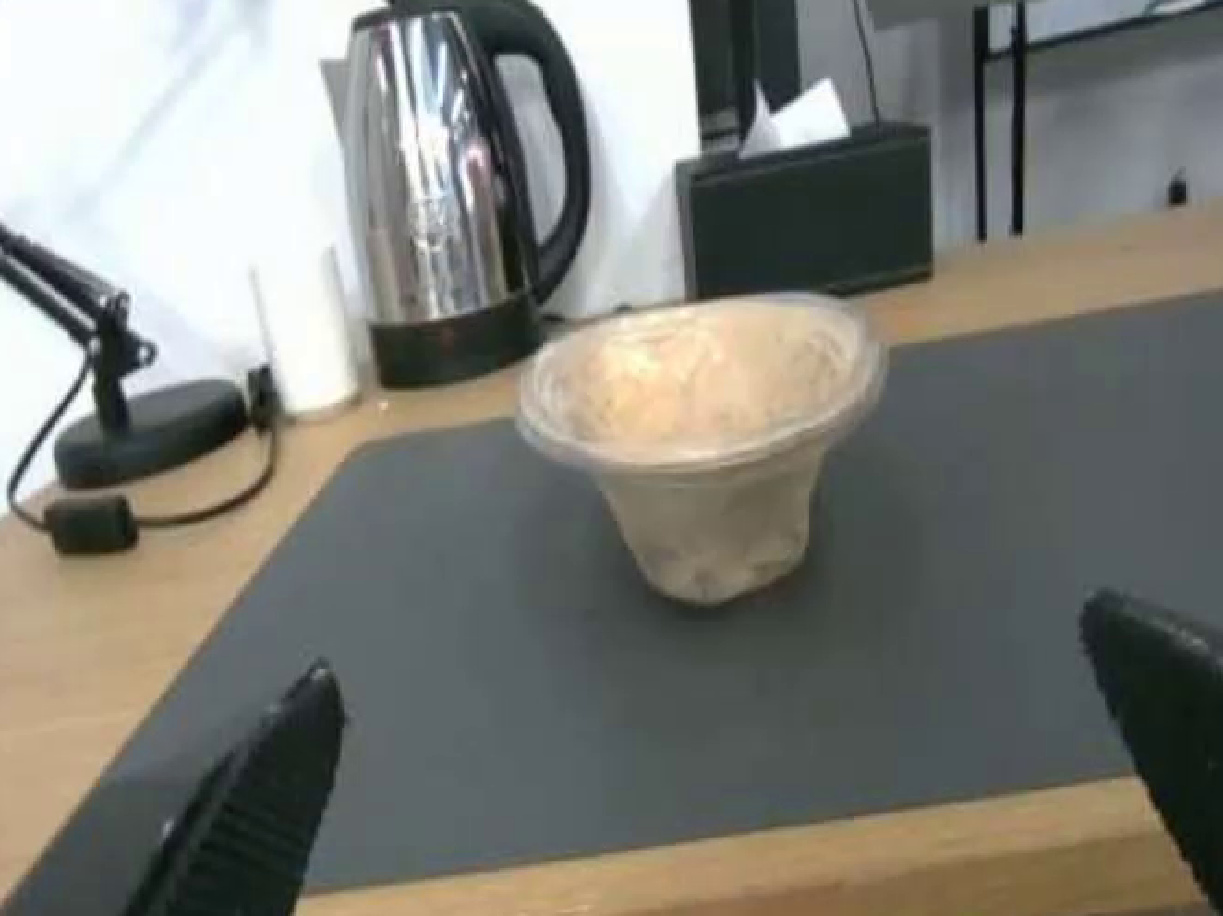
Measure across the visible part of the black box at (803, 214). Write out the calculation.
Real size ≈ 20.9 cm
Edges: (680, 228), (931, 201)
Size in pixels = √((931 − 680)² + (228 − 201)²) = 252 px
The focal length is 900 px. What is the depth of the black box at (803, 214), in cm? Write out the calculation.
Distance = focal length × real size ÷ size in pixels = 900 × 20.9 ÷ 252 = 74.6 cm
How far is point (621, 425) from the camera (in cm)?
44.1
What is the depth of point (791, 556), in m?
0.35
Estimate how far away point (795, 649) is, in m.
0.32
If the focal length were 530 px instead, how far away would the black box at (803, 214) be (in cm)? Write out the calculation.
Distance = focal length × real size ÷ size in pixels = 530 × 20.9 ÷ 252 = 44.0 cm
